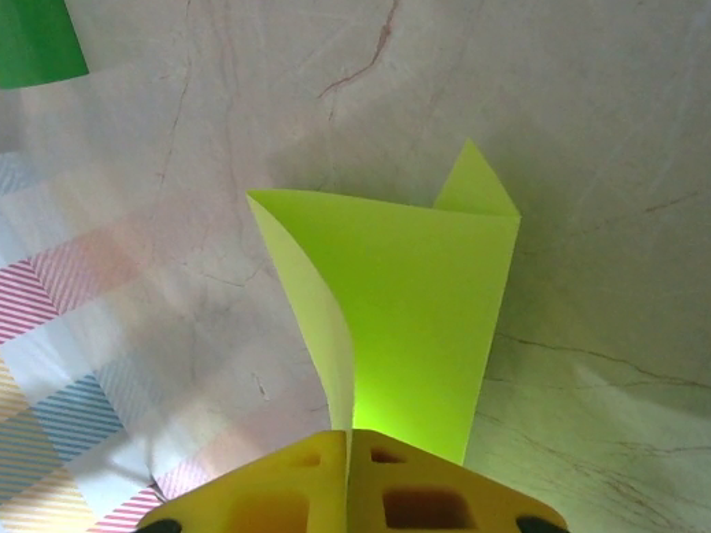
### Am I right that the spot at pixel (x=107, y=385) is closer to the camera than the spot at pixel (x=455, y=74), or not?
No.

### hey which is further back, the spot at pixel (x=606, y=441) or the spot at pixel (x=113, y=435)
The spot at pixel (x=113, y=435).

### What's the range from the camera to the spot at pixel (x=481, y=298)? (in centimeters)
About 9.6 centimetres.

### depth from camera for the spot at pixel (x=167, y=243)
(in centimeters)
About 22.0 centimetres.

